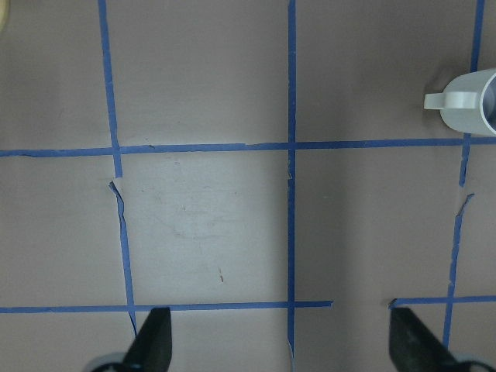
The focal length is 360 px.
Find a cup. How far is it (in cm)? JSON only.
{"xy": [466, 104], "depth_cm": 40.0}
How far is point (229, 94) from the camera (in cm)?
48.1
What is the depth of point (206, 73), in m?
0.475
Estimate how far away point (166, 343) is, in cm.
13.9
